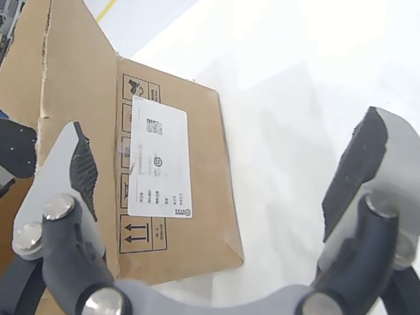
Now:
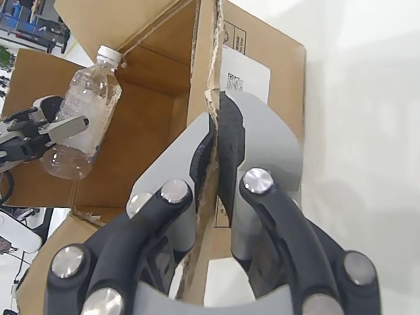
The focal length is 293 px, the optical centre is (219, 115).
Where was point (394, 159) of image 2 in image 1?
[289, 179]
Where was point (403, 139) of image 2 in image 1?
[294, 162]
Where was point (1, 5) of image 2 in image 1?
out of view
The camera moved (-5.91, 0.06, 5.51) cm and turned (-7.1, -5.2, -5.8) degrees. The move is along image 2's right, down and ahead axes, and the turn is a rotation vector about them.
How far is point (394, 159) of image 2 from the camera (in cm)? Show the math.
In image 1: (289, 179)
Lens distortion: too large to triangulate
Depth by eye ≈ 25.1 cm
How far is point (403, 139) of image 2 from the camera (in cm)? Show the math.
In image 1: (294, 162)
Lens distortion: too large to triangulate
Depth by eye ≈ 24.9 cm
